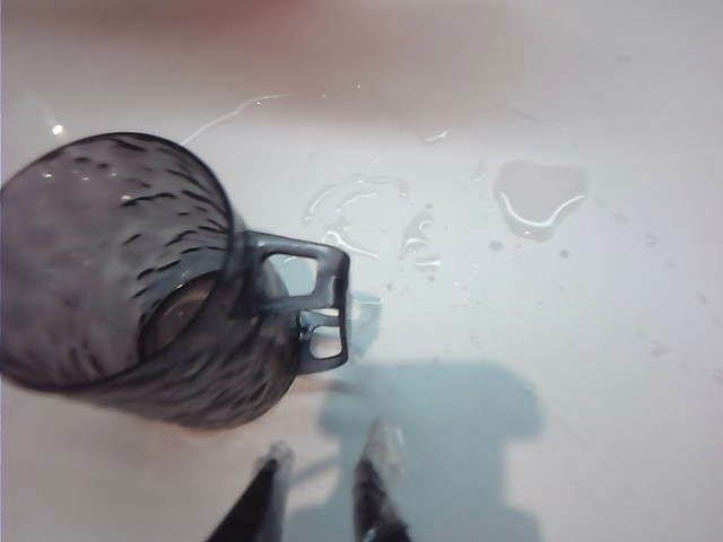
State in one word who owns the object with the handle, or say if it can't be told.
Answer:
Unknown
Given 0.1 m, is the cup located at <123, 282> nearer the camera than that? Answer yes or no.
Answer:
No.
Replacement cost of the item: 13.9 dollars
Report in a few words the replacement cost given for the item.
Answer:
13.9 dollars
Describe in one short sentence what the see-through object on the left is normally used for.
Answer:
It is normally used for holding drinks.
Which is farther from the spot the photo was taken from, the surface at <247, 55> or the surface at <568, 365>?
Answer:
surface at <247, 55>
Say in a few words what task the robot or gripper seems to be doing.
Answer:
Reaching to grasp a mug
